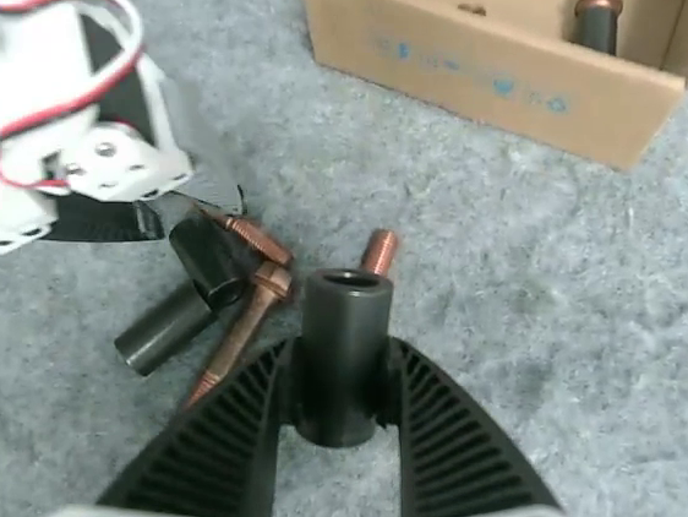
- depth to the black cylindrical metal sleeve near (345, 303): 0.114m
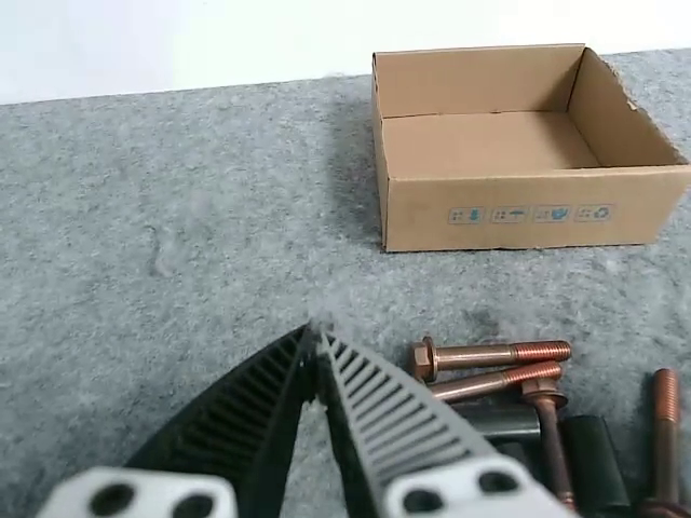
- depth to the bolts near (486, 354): 0.218m
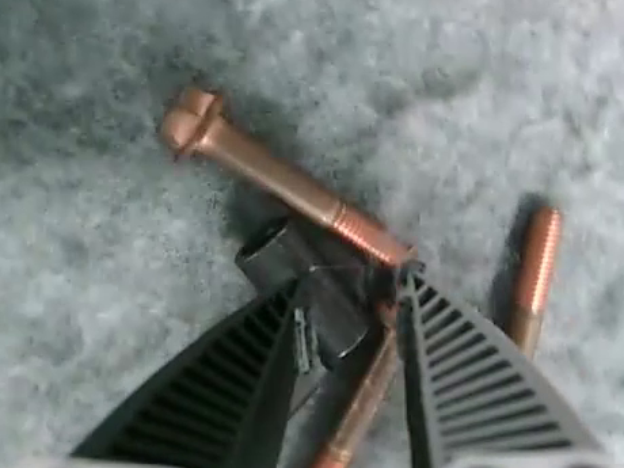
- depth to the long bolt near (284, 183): 0.143m
